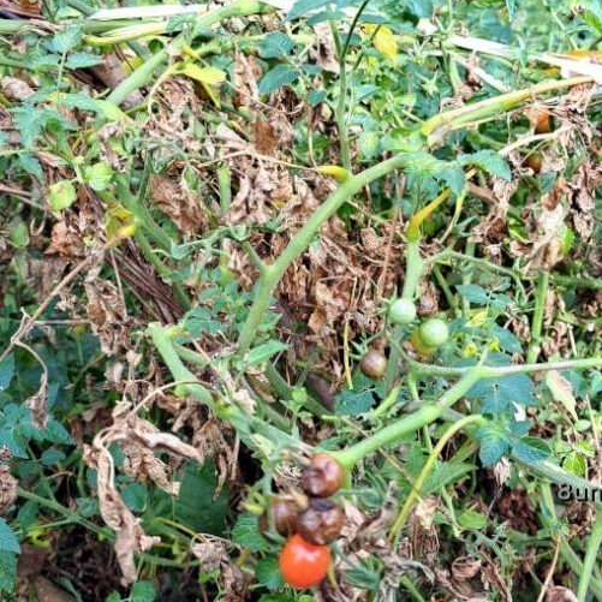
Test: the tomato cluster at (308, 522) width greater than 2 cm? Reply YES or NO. YES
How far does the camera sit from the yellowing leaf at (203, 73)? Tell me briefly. 74.5 cm, roughly.
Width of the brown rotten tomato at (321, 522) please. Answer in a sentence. It's about 2.1 cm across.
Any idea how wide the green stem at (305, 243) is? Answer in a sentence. It measures about 0.9 cm.
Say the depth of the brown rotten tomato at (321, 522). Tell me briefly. Depth: 52.6 cm.
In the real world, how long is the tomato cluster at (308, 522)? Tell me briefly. 6.2 cm.
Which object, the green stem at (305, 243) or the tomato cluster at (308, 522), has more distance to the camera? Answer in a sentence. It would be the green stem.
